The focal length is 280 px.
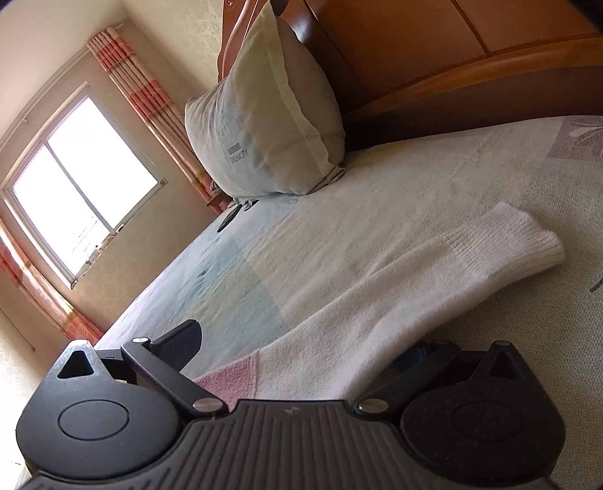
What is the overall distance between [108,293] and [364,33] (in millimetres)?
2710

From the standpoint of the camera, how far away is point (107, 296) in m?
2.211

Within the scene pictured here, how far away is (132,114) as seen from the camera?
1.971m

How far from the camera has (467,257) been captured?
5.58 inches

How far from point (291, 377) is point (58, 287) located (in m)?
2.937

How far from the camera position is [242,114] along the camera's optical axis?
0.466 metres

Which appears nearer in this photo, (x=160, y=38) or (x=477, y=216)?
(x=477, y=216)

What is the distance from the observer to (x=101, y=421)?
4.5 centimetres

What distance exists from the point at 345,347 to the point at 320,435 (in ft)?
0.385

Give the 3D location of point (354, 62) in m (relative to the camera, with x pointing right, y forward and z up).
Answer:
(0.107, 0.387, 0.336)

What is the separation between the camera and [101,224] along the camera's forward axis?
2.175m

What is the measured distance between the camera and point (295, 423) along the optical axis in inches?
2.15

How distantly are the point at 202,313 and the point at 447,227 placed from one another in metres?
0.341

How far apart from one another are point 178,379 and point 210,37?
1585 mm

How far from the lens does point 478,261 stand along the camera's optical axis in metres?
0.132

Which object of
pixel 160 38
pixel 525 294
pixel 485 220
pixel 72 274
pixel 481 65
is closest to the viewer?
pixel 525 294

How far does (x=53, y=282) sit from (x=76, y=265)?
0.320 meters

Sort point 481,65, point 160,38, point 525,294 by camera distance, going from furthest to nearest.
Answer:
1. point 160,38
2. point 481,65
3. point 525,294

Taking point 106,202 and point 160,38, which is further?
point 106,202

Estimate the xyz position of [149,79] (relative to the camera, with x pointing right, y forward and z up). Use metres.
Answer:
(-1.217, 1.814, 1.536)

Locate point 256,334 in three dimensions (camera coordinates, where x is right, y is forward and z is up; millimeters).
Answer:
(-33, 256, -70)

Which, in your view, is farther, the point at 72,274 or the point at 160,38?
the point at 72,274

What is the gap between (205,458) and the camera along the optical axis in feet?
0.140
